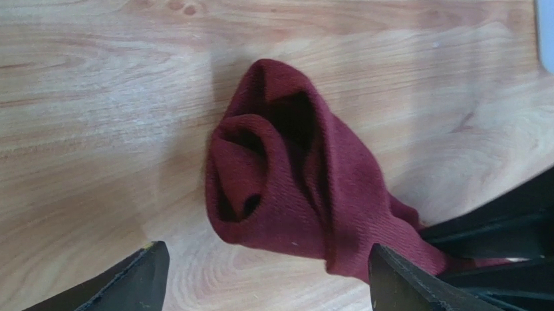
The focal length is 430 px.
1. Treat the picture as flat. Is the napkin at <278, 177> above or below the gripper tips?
above
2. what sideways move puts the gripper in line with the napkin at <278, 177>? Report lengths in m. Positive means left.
-0.003
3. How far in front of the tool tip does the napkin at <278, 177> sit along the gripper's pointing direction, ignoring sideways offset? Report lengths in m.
0.017
